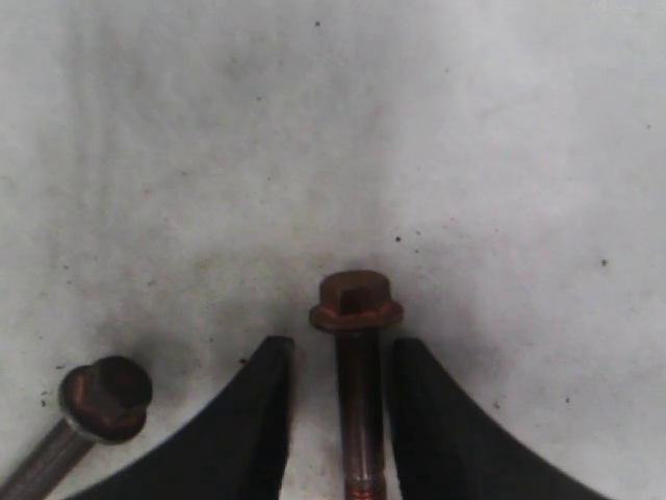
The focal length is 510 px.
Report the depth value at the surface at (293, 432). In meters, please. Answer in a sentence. The surface at (293, 432) is at a depth of 0.125 meters.
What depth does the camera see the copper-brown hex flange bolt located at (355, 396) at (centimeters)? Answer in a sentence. The camera sees the copper-brown hex flange bolt located at (355, 396) at a depth of 11.2 centimeters.
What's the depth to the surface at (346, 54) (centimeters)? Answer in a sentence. Looking through the camera, the surface at (346, 54) is about 11.4 centimeters away.
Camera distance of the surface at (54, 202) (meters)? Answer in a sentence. Looking through the camera, the surface at (54, 202) is about 0.121 meters away.
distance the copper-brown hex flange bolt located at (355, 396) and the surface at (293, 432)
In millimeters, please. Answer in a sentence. The copper-brown hex flange bolt located at (355, 396) and the surface at (293, 432) sit about 23 millimeters from each other.
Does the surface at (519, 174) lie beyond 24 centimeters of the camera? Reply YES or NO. NO
